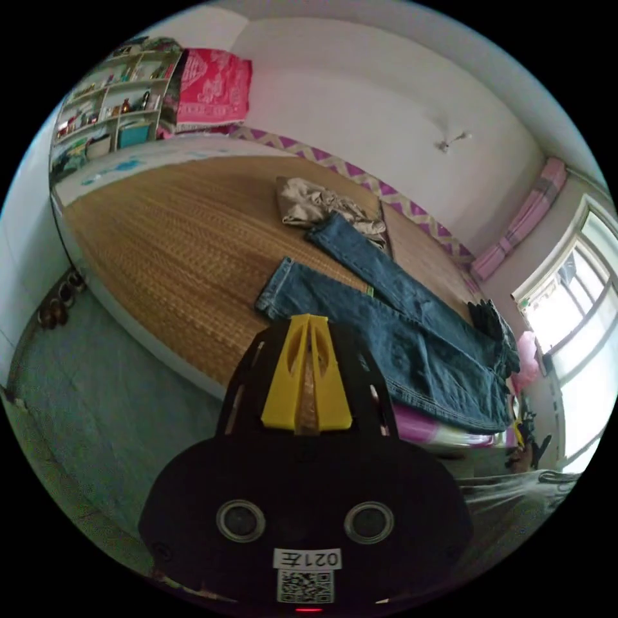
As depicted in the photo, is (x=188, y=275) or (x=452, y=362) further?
(x=452, y=362)

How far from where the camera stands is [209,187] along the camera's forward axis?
43.2cm

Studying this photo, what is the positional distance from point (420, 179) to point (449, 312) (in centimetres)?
164.4

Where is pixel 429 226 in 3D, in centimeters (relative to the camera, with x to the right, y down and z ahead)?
(128.1, -95.2, 160.9)

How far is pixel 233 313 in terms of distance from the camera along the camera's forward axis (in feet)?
0.77

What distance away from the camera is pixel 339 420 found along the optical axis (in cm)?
6.1

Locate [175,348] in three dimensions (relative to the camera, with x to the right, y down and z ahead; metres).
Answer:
(-0.186, 0.047, 0.205)

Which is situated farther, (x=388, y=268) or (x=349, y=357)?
(x=388, y=268)

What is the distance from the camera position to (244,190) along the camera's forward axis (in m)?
0.49

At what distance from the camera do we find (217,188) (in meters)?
0.44

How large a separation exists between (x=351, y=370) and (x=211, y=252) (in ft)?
1.03

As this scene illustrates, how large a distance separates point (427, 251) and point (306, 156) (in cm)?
153.4

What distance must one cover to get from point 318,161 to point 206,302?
2010mm

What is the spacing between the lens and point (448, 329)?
50.8 cm

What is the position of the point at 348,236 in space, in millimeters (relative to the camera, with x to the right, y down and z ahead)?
(103, -216, 479)

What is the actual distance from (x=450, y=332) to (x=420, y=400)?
0.37 metres

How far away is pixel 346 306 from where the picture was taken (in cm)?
32.4

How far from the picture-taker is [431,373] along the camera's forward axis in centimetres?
34.2

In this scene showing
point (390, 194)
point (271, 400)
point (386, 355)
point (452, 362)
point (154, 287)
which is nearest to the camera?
point (271, 400)

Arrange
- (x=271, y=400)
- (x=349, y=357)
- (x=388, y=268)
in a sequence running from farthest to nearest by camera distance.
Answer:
(x=388, y=268) > (x=349, y=357) > (x=271, y=400)

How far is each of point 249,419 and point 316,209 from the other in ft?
1.67

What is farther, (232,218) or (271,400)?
(232,218)

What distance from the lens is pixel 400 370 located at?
0.31 m
